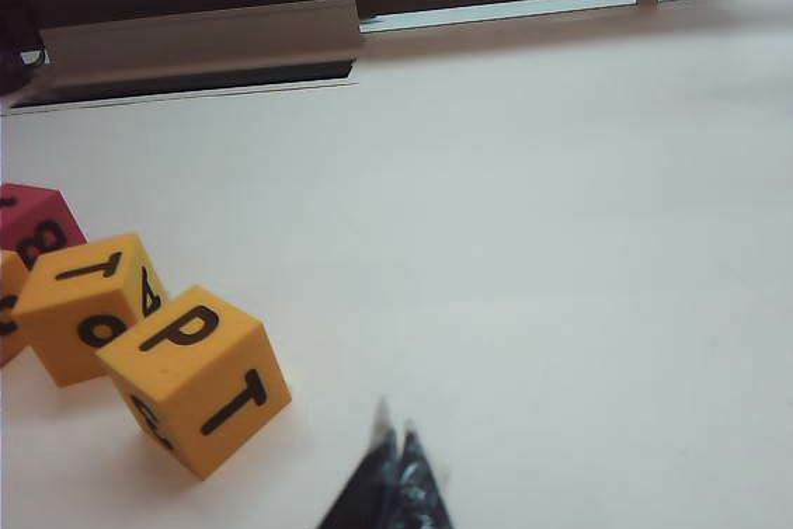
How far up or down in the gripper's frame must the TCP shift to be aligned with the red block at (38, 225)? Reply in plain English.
It's 13.6 cm down.

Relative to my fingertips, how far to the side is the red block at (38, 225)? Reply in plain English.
About 25.2 cm to the left.

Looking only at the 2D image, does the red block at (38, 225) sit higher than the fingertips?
Yes.

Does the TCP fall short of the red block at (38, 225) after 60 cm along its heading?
no

